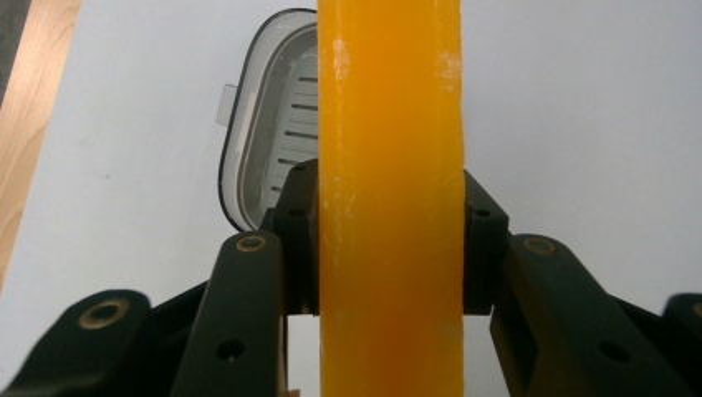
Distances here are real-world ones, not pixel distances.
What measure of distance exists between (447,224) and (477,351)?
0.542 ft

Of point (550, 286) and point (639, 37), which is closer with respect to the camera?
point (550, 286)

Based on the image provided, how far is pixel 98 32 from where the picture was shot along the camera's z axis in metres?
0.249

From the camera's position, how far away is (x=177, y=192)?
0.779 feet

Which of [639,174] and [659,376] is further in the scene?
[639,174]

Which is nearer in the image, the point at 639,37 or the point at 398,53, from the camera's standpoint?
the point at 398,53

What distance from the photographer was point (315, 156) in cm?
20.0

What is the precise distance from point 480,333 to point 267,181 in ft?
0.503

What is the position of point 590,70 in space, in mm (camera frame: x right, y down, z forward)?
(146, -78, 216)

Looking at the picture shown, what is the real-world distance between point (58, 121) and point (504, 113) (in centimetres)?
29.8

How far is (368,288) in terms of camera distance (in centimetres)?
7.8

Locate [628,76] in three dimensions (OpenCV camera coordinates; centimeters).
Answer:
(16.8, -7.3, 21.3)

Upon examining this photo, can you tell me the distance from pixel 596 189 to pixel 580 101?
54mm

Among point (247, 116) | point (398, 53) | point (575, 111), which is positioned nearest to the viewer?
point (398, 53)

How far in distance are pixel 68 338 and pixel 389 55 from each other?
7.7 centimetres

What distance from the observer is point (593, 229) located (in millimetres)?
208

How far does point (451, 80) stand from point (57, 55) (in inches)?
12.40

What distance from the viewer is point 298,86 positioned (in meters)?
0.206

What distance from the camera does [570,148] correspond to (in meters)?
0.213

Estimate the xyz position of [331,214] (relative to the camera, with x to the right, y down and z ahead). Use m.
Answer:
(-0.004, 0.004, 0.079)

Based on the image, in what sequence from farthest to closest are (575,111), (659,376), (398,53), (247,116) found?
(575,111) → (247,116) → (398,53) → (659,376)

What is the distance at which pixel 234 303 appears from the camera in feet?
0.199

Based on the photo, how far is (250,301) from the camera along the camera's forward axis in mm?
61
